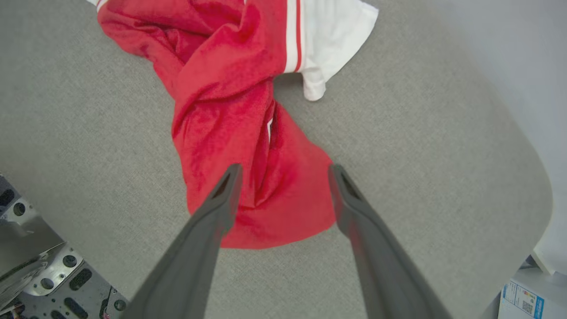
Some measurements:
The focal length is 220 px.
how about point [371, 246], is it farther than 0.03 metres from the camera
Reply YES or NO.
YES
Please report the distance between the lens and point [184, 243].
0.065 metres
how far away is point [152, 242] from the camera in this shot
0.225 metres
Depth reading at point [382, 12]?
0.242 metres
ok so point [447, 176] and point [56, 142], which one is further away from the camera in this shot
point [447, 176]
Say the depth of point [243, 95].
0.172 metres
